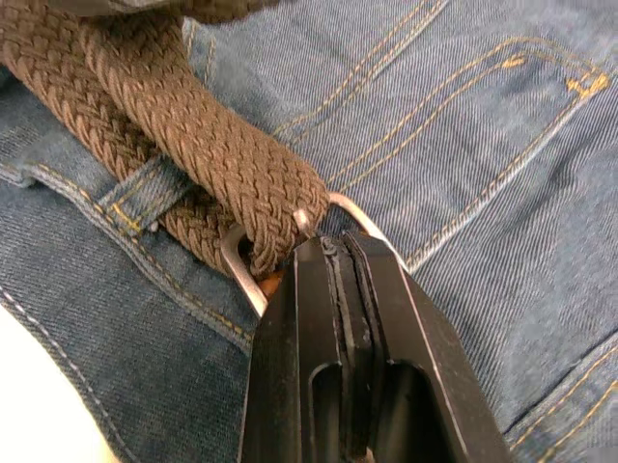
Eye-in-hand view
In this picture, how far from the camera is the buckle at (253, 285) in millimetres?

95 millimetres

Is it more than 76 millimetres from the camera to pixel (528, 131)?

yes

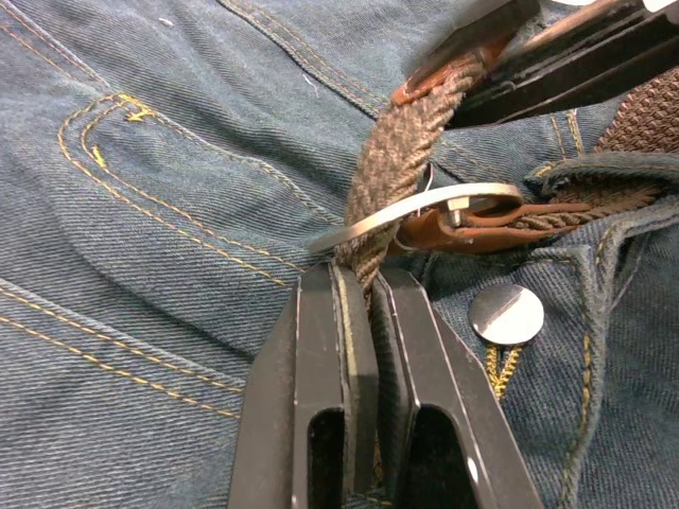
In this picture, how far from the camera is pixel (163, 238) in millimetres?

116 millimetres

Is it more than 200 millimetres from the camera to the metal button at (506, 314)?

no

